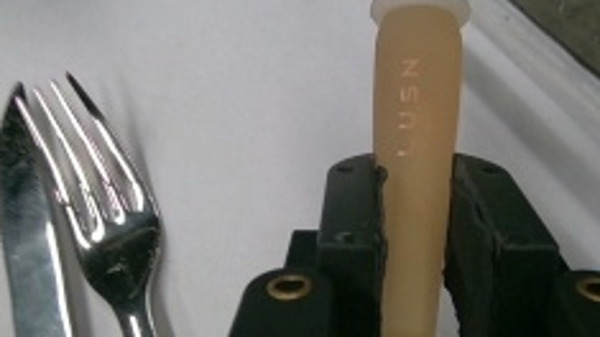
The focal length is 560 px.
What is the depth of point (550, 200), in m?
0.141
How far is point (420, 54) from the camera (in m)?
0.086
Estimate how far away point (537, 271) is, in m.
0.068
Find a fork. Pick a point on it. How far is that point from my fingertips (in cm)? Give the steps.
Where the fingertips would meet: pixel (400, 190), depth ≈ 11.2 cm
Fork: pixel (111, 215), depth ≈ 15.4 cm
Forward = object depth - fingertip depth = 15.4 - 11.2 = 4.2 cm
Right of the fingertips ≈ -7.7 cm
Down from the fingertips ≈ 0.9 cm
Distance = √(forward² + right² + down²) = √(4.2² + (-7.7)² + 0.9²) = 8.8 cm
